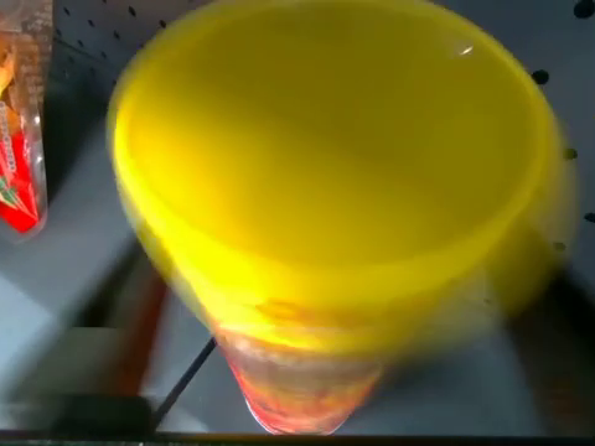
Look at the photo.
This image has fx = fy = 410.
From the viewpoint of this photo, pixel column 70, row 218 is 30.3 centimeters away.
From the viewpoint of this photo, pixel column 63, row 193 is 31.4 centimeters away.
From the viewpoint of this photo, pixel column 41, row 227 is 29.5 centimeters away.
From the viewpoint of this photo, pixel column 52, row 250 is 28.8 centimeters away.
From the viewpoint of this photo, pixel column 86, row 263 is 28.3 centimeters away.
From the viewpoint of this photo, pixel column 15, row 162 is 26.9 centimeters away.
